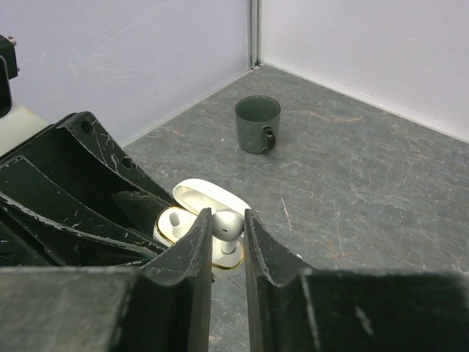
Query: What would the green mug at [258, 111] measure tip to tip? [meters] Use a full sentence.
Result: The estimate for the length of the green mug at [258, 111] is 0.118 meters.
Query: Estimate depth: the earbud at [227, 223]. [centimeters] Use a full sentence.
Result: Looking through the camera, the earbud at [227, 223] is about 14.7 centimeters away.
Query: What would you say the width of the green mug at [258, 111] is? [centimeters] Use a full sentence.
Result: The span of the green mug at [258, 111] from edge to edge is 8.1 centimeters.
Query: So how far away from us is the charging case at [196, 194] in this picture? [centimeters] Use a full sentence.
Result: From the viewpoint of this photo, the charging case at [196, 194] is 16.4 centimeters away.
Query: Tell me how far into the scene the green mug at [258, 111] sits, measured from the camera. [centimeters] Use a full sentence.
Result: The green mug at [258, 111] lies at roughly 59.7 centimeters from the camera.
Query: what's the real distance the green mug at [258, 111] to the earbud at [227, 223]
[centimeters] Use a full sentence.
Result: The straight-line distance between the green mug at [258, 111] and the earbud at [227, 223] is 48.0 centimeters.
